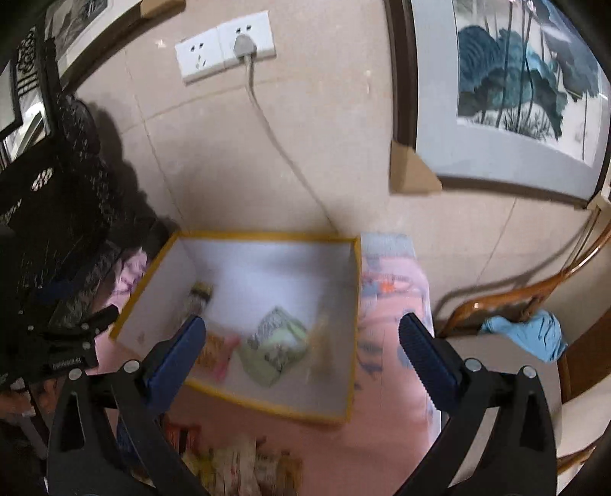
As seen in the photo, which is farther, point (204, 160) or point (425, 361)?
point (204, 160)

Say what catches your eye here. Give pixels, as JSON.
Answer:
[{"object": "loose snacks", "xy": [237, 467]}]

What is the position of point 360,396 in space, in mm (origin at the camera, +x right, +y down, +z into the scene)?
(77, 197, 263)

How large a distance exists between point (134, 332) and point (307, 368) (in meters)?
0.269

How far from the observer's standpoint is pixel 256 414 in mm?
260

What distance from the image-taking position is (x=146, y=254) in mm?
515

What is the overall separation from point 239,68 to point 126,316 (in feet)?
1.388

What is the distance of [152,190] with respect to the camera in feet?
1.555

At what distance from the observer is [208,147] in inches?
15.41

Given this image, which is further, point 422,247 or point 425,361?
point 422,247

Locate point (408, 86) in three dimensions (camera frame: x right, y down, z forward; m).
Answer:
(0.147, -0.227, 0.245)

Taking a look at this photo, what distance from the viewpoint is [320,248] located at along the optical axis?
33.7cm

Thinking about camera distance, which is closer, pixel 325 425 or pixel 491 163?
pixel 325 425

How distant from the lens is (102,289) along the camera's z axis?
1.379ft

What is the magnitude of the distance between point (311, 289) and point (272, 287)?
70 millimetres

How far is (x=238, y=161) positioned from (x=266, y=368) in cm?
35.8

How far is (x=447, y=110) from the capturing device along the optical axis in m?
0.259

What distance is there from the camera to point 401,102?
27.0 centimetres
